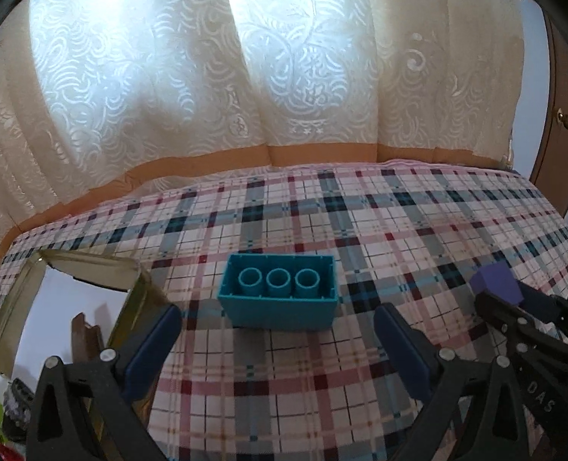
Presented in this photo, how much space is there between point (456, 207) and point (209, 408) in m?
0.306

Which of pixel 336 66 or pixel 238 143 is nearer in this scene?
pixel 336 66

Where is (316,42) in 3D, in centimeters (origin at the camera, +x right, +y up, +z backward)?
(3.5, 19.4, -18.0)

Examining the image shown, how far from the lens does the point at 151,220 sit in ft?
0.792

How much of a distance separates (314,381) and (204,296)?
0.100 m

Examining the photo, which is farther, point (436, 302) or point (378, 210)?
point (378, 210)

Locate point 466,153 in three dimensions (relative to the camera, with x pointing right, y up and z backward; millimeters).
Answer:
(304, 130, -284)

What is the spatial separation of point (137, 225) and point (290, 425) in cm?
25.4

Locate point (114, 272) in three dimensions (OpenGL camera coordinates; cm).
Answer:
(-13.1, -3.2, -14.3)

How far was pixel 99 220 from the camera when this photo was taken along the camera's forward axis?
0.840 ft

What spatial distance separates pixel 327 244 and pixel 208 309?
0.109m

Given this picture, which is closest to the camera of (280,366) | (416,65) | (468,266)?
(280,366)

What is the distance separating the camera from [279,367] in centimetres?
12.3

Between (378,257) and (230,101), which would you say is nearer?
(378,257)

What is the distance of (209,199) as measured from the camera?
260 millimetres

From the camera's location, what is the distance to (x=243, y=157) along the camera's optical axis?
282 millimetres

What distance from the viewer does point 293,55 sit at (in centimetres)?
19.4

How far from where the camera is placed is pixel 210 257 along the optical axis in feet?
0.635

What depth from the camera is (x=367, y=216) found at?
0.218 meters

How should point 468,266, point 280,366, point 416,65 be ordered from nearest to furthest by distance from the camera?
point 280,366 → point 468,266 → point 416,65

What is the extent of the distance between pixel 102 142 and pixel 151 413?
12.53 inches

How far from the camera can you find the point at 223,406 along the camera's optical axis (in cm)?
10.4

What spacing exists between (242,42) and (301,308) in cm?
25.2
